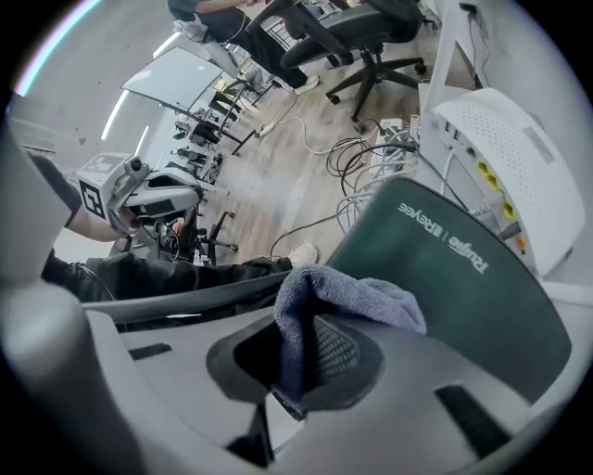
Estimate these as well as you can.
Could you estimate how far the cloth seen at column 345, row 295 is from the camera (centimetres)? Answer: Approx. 7.7 cm.
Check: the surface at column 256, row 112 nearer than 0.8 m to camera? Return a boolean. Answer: False
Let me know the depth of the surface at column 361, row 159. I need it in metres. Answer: Approx. 0.556 m.
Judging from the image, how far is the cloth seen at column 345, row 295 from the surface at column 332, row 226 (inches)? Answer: Approx. 21.7 in.
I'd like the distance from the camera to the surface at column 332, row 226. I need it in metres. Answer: Approx. 0.609 m.
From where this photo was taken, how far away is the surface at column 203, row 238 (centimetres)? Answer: Approx. 126.0 cm.
